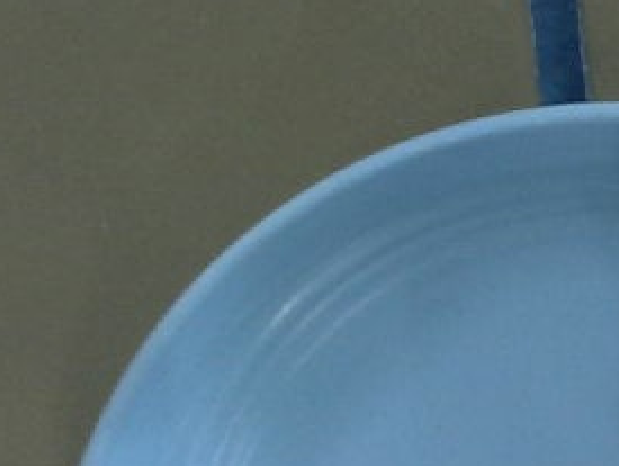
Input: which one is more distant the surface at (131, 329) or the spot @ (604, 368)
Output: the surface at (131, 329)
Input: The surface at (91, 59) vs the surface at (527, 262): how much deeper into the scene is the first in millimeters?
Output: 30 millimeters
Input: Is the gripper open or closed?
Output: Can't tell; no gripper is visible.
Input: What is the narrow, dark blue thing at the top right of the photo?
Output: It is a dark blue strip that looks like a piece of tape.
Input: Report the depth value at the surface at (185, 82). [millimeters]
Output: 210 millimeters
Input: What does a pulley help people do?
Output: A pulley helps people lift or move heavy loads by using a rope running over a wheel.
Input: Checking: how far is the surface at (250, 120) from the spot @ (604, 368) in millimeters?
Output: 82 millimeters
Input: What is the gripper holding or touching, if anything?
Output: No gripper is visible in the photo, so nothing can be seen being held or touched by one.
